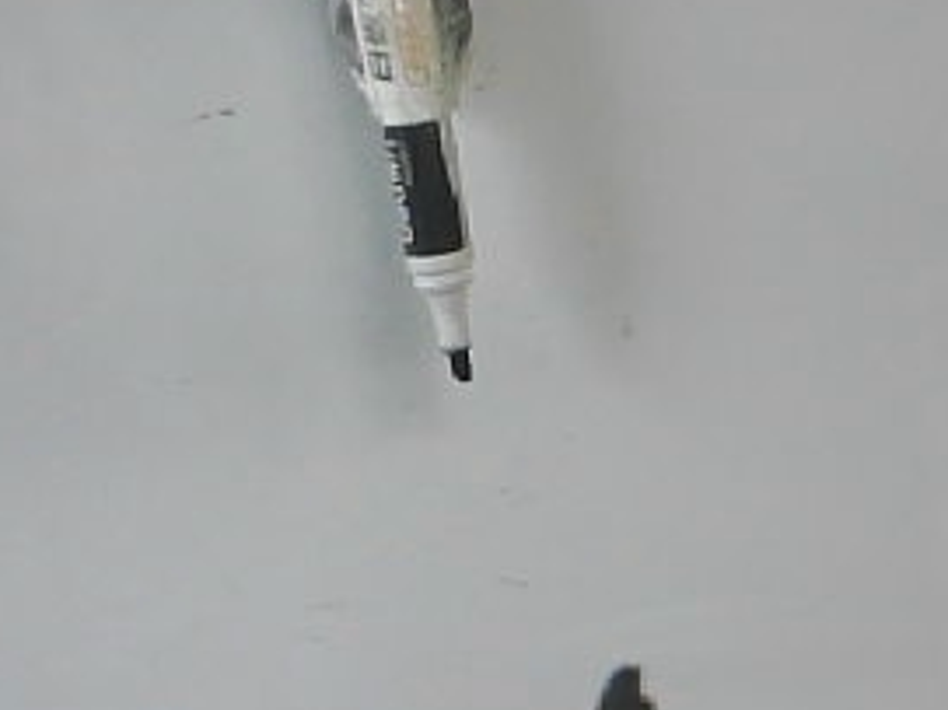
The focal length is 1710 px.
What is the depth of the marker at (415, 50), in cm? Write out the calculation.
Real size ≈ 2.7 cm
Endpoints: (351, 59), (469, 44)
Apparent size = √((469 - 351)² + (59 - 44)²) = 119 px
Distance = focal length · real size / apparent size = 1710 · 2.7 / 119 = 38.8 cm
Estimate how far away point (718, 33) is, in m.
0.386
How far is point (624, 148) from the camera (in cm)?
39.3
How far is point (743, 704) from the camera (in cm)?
44.6
